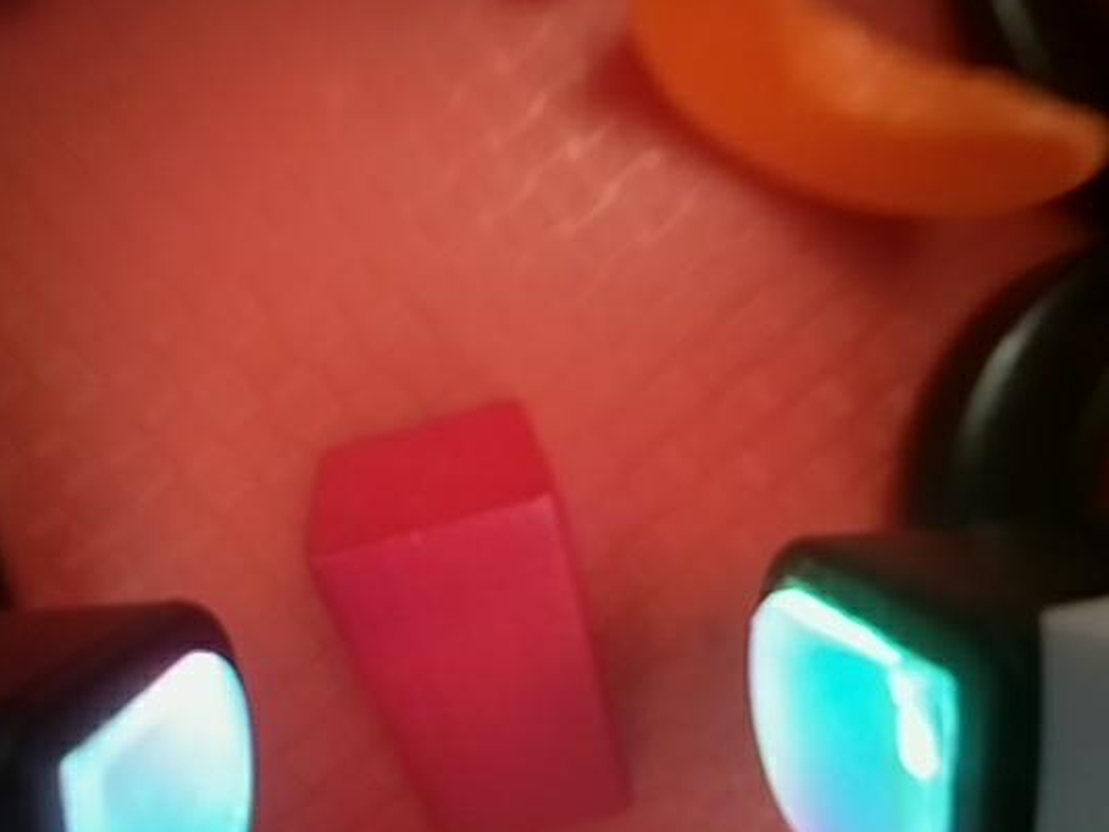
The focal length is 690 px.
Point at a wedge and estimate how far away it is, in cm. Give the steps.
Position in the image: (467, 622)
Edges: (354, 663), (579, 600)
Size in the image = sqrt((579 - 354)**2 + (663 - 600)**2) = 234 px
Physical size ~ 2.8 cm
Distance from the camera = focal length * physical size / size in the image = 690 * 2.8 / 234 = 8.3 cm
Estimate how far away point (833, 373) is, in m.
0.103
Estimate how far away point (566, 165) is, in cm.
10.1
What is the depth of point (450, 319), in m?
0.099
